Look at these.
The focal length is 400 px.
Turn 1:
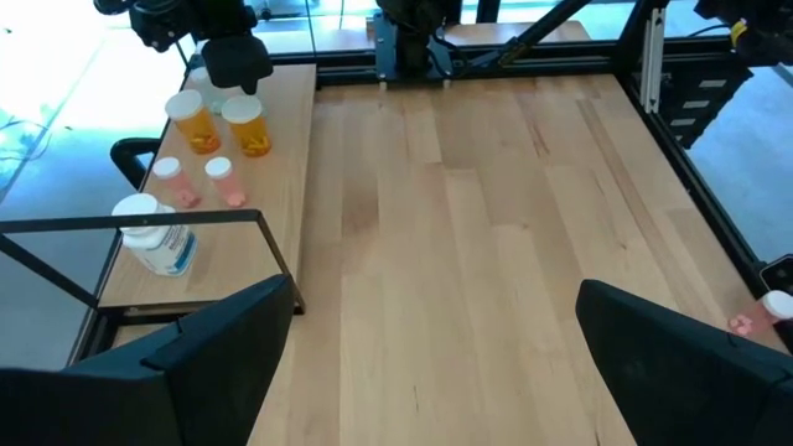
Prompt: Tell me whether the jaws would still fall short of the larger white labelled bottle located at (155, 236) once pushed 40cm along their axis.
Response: Nope.

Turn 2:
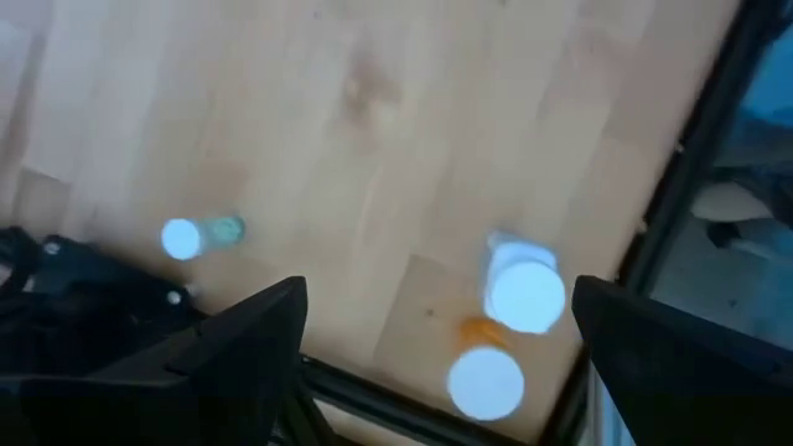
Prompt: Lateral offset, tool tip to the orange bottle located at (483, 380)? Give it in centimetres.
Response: Roughly 4.0cm right for the orange bottle located at (483, 380).

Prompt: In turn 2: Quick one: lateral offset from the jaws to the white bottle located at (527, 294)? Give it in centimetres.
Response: 5.8cm right.

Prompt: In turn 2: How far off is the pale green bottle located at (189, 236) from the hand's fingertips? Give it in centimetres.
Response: About 20.6cm.

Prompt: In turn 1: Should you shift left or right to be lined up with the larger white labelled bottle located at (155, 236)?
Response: Left, I think.

